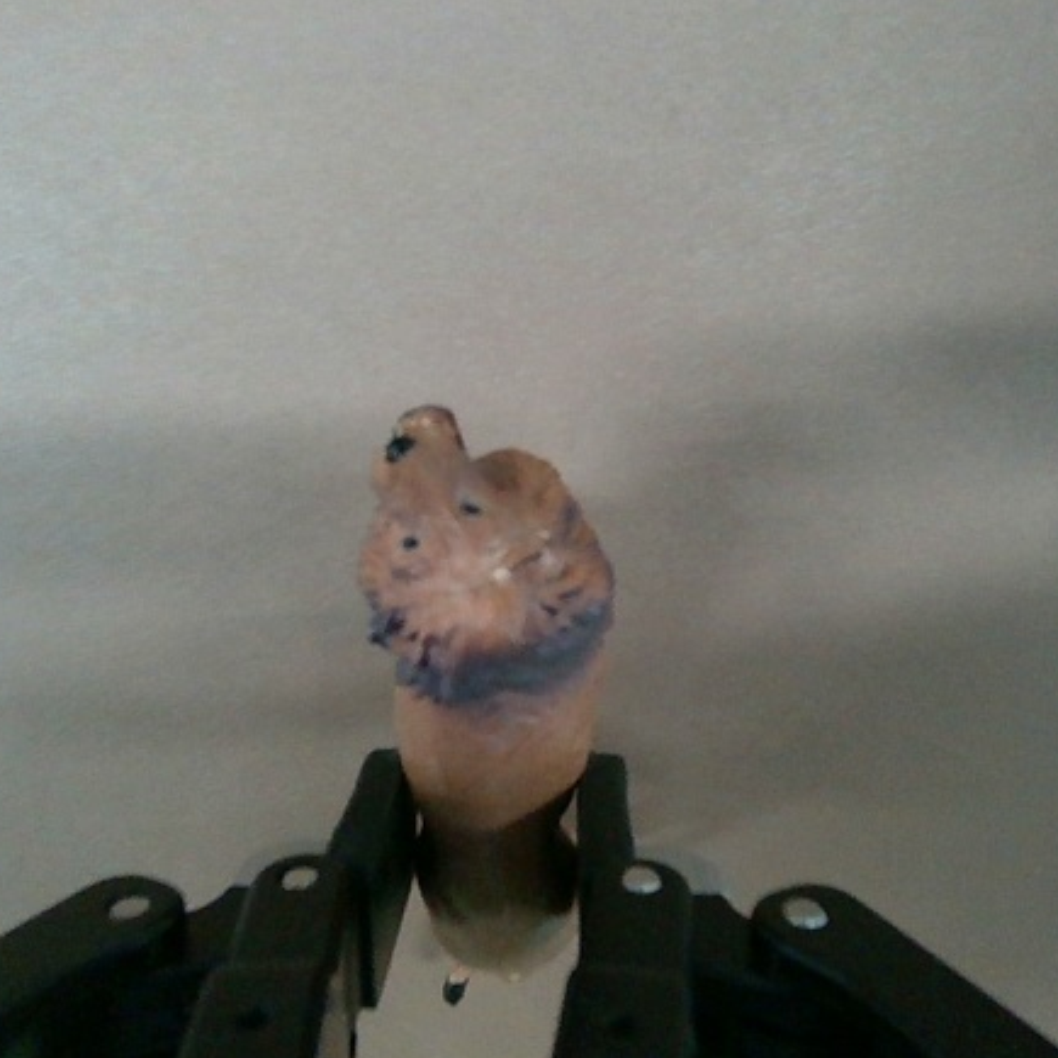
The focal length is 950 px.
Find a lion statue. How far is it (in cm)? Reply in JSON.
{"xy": [487, 631], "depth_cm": 10.9}
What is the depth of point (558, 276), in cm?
18.6
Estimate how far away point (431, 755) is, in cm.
12.7
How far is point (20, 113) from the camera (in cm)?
17.7
